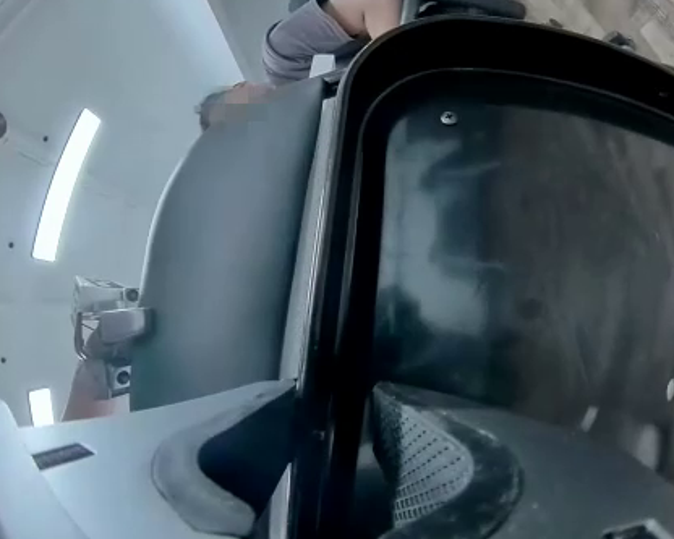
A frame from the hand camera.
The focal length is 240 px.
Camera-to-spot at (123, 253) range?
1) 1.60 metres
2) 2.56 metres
2

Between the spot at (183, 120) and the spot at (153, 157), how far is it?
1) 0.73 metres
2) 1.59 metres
1

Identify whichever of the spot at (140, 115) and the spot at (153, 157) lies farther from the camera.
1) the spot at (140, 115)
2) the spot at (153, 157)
2

